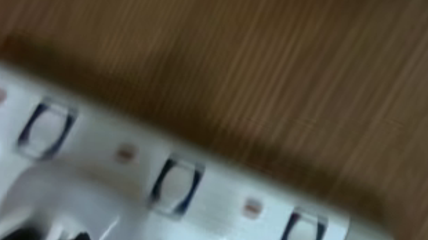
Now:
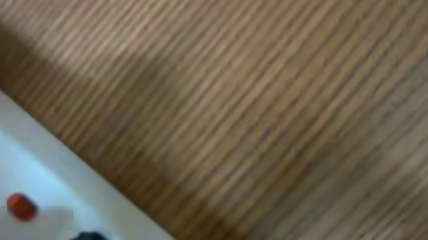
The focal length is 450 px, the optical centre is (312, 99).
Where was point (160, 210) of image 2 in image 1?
[200, 142]
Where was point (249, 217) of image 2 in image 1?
[254, 132]
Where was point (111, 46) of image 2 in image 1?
[141, 51]
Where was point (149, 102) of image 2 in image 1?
[175, 79]
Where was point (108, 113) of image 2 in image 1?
[151, 92]
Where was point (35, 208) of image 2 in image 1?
[131, 153]
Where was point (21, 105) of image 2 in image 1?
[94, 103]
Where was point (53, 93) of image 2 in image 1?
[112, 89]
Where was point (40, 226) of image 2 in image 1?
[138, 162]
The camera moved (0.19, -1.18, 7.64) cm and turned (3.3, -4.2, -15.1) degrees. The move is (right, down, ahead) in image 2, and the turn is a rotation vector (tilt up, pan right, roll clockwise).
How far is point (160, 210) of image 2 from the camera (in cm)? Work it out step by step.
Same point in image 1: (200, 142)
Lens distortion: small
Without the rotation = (200, 142) rotated by (-3.3, 4.2, 15.1) degrees = (223, 141)
Parallax in y = 141 - 210 = -69 px
Pixels from centre = 141 - 99 = 42 px
Depth = (focal length · move down - pixels from centre · move ahead) / parallax = (450 · (-1.18) - 42 · 7.64) / (-69) = (-531 - 320.88) / (-69) = -851.88 / (-69) = 12.3 cm
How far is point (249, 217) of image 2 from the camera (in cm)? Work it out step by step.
Same point in image 1: (254, 132)
Lens distortion: small
Without the rotation = (254, 132) rotated by (-3.3, 4.2, 15.1) degrees = (277, 146)
Parallax in y = 146 - 217 = -71 px
Pixels from centre = 146 - 99 = 47 px
Depth = (focal length · move down - pixels from centre · move ahead) / parallax = (450 · (-1.18) - 47 · 7.64) / (-71) = (-531 - 359.08) / (-71) = -890.08 / (-71) = 12.5 cm
